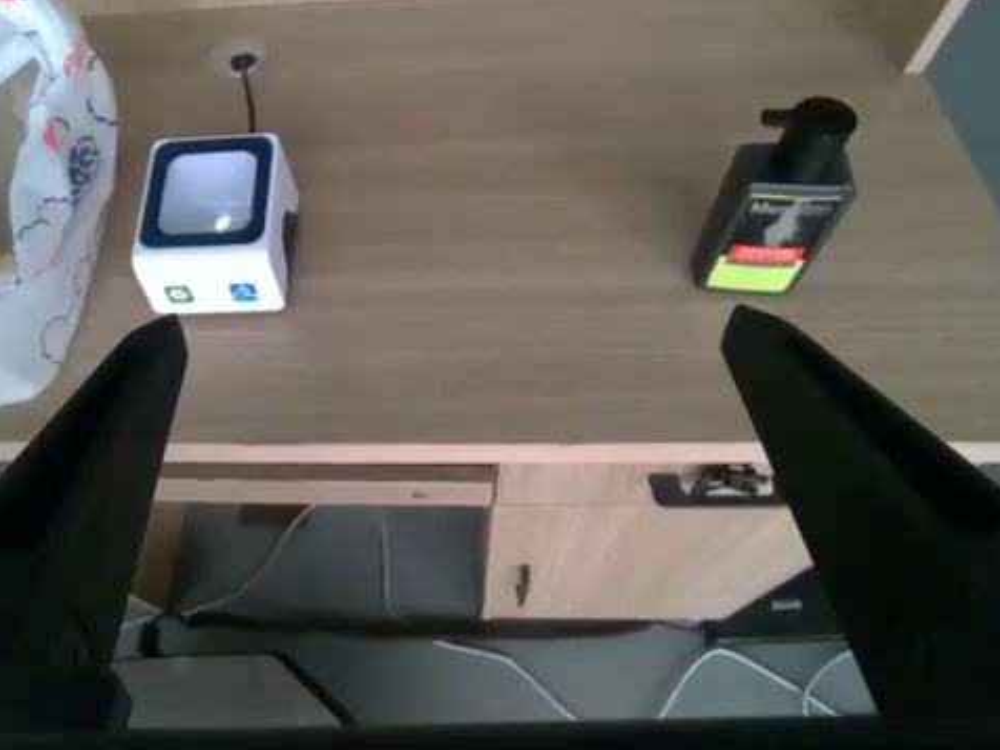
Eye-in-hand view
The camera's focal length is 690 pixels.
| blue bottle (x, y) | not in the image |
| the scanner depth | 0.45 metres |
| bottle (x, y) | (x=776, y=204) |
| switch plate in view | no |
